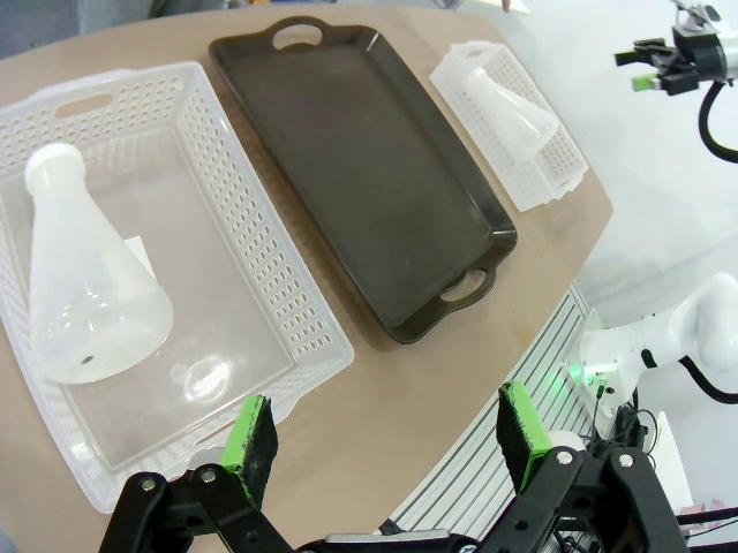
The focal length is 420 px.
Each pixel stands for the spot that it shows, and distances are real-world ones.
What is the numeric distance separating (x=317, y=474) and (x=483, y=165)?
0.503 meters

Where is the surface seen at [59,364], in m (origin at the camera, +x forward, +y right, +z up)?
(0.200, -0.187, -0.050)

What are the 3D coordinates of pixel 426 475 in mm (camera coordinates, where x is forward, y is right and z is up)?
(396, 59, -199)

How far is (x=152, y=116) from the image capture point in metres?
0.327

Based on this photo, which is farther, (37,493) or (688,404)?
(688,404)

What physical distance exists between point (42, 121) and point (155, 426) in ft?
0.838

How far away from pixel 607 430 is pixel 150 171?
103.4 cm

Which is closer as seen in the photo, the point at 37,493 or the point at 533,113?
the point at 37,493

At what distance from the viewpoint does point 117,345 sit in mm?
223

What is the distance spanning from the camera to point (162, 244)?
1.060ft

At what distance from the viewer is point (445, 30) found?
71.2 cm

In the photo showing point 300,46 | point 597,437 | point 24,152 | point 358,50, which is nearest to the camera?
point 24,152

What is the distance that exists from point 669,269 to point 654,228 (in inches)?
6.98

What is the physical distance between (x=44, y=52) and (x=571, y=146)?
32.29 inches

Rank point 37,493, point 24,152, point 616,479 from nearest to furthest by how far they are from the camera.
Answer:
1. point 616,479
2. point 37,493
3. point 24,152

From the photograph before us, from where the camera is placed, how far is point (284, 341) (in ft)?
1.170

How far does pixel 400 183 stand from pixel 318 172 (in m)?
0.110

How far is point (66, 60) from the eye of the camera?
304 millimetres

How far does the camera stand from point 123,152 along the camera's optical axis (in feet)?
1.054

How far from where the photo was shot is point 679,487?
0.952 meters

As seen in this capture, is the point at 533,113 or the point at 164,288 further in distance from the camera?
the point at 533,113

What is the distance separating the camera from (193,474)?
0.089 metres

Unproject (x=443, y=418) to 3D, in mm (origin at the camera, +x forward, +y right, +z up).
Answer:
(429, 81, -147)
